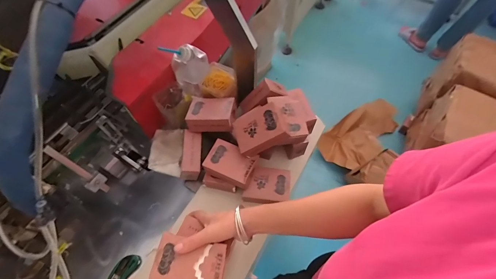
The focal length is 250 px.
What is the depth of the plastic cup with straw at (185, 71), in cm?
61.7
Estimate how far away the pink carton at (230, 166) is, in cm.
56.5
